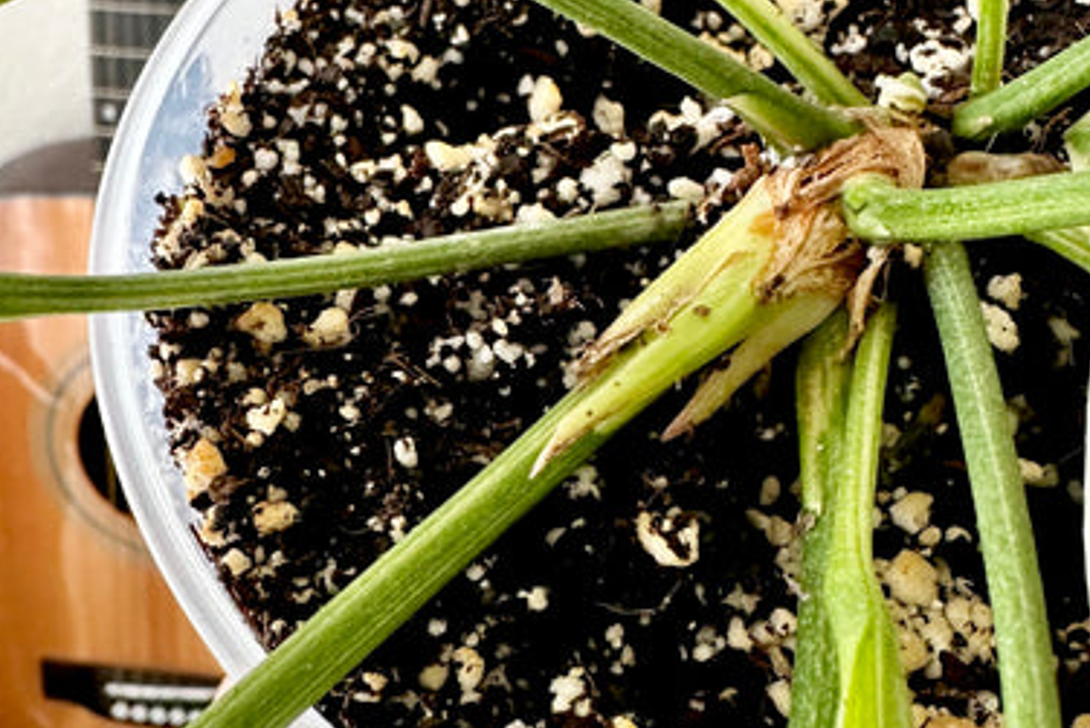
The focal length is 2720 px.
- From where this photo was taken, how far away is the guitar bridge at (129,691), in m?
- 1.379 m, roughly.
